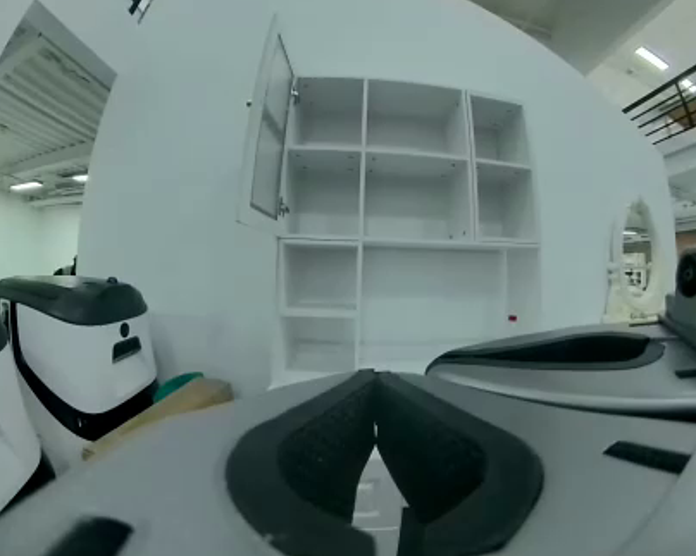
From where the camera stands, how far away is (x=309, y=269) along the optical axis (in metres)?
1.099

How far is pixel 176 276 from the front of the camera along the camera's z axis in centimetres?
113.0

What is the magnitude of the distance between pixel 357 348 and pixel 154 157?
1.369m

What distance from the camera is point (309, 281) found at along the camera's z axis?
1.101 metres

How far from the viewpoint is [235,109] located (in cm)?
108.9

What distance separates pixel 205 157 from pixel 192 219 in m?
0.308

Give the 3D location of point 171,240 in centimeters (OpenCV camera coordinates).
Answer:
(-84.7, -16.1, 112.5)

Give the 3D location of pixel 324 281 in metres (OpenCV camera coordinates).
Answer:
(-0.098, 0.015, 1.100)

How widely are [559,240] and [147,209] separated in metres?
2.120

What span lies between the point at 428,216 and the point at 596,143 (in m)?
1.294

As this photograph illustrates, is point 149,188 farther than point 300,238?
Yes

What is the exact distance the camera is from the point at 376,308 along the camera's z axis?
1.099 meters

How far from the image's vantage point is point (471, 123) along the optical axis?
82.7 cm

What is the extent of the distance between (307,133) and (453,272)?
917mm

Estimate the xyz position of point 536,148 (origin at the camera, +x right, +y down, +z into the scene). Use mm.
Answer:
(1004, -673, 1069)

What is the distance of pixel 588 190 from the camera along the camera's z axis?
3.517 feet

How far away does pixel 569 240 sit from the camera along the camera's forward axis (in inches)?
42.98

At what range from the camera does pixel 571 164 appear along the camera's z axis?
42.04 inches

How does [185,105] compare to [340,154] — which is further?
[185,105]

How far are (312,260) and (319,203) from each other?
245 millimetres

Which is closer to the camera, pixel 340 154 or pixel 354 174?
pixel 340 154
